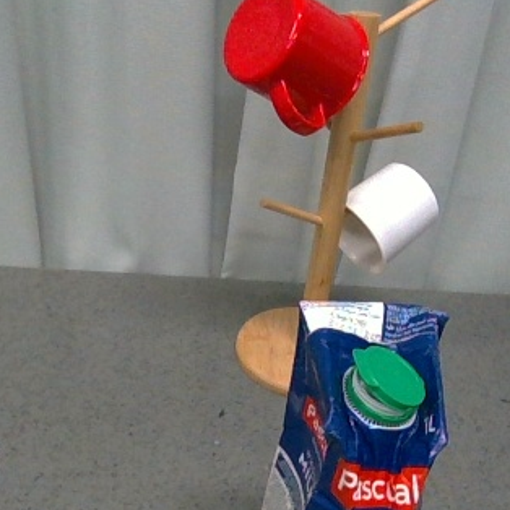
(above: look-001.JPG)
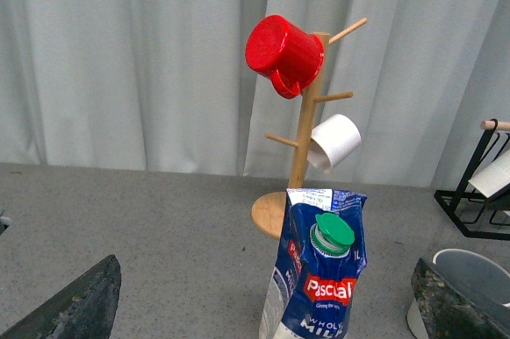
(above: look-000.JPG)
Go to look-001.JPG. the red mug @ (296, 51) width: 9 cm
